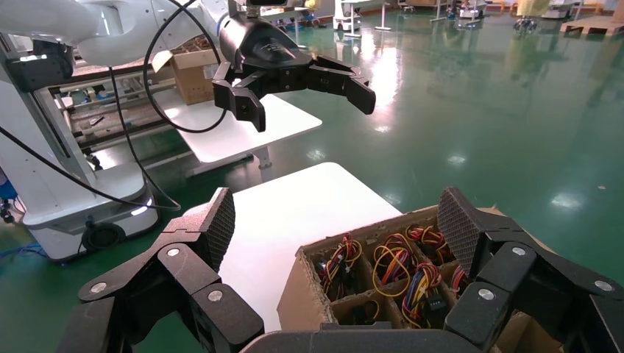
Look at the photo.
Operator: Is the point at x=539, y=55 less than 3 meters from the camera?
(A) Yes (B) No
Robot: B
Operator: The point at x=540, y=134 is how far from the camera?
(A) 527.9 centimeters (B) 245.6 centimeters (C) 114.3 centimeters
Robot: B
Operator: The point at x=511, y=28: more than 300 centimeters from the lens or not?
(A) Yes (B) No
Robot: A
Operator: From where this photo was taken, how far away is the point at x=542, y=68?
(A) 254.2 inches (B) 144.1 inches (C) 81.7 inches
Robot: B
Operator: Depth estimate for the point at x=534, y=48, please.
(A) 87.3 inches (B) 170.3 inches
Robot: B
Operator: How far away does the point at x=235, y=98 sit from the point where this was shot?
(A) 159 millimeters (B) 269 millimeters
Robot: B
